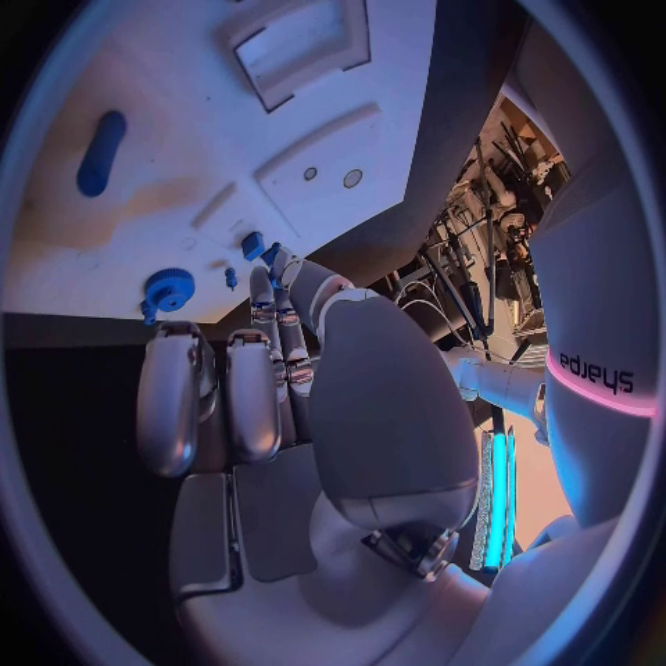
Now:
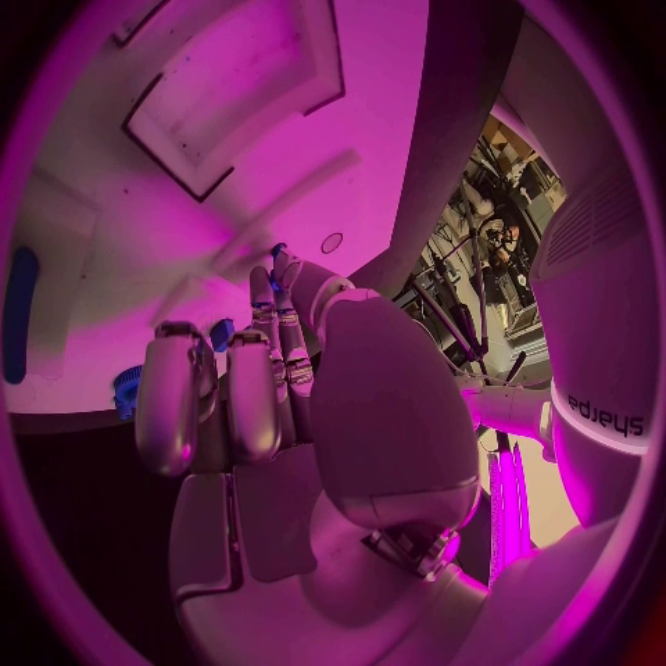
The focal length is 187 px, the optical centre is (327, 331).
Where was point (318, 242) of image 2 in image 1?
[342, 175]
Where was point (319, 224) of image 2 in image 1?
[345, 158]
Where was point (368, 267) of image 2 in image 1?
[382, 217]
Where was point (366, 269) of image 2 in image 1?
[381, 220]
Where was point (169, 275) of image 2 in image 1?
[221, 176]
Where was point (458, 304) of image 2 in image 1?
[468, 282]
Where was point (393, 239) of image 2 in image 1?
[407, 194]
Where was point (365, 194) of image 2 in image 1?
[383, 142]
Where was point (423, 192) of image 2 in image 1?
[436, 153]
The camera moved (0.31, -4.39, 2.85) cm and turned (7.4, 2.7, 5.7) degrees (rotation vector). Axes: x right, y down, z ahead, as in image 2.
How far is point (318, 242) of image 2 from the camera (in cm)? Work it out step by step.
In image 1: (342, 175)
Lens distortion: too large to triangulate
Estimated depth ~ 14.7 cm
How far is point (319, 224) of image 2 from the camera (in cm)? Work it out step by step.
In image 1: (345, 158)
Lens distortion: too large to triangulate
Estimated depth ~ 12.9 cm
